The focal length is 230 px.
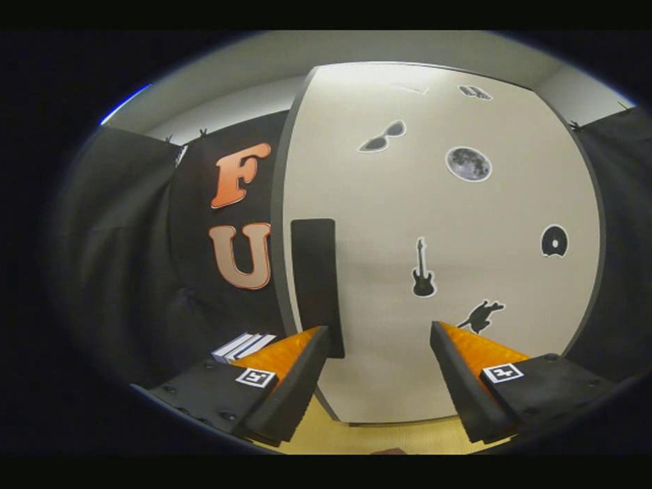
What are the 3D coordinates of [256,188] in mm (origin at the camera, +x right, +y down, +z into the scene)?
(-292, -257, 871)

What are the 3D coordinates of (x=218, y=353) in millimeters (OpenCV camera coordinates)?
(-268, 278, 431)

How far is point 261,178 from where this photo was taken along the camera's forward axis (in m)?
0.87

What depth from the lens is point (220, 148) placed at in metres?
1.00

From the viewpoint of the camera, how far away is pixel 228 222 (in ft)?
2.94

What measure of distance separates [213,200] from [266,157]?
1.066 ft

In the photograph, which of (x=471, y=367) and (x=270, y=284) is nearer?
(x=471, y=367)

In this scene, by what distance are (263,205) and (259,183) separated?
11.6cm

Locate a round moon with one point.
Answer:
(469, 164)

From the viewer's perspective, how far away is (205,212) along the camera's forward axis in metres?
0.95

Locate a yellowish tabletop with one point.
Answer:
(360, 437)

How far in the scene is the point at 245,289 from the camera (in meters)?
0.85

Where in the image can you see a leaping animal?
[481,315]

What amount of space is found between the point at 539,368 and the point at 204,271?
1084 millimetres

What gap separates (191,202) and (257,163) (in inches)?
16.67

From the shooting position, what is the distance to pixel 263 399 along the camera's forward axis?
0.07 metres

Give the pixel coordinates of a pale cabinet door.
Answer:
[484,284]

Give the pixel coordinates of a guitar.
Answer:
(422, 270)

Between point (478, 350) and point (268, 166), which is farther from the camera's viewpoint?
point (268, 166)

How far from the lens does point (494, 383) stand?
0.05 meters

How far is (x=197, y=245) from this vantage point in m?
0.94
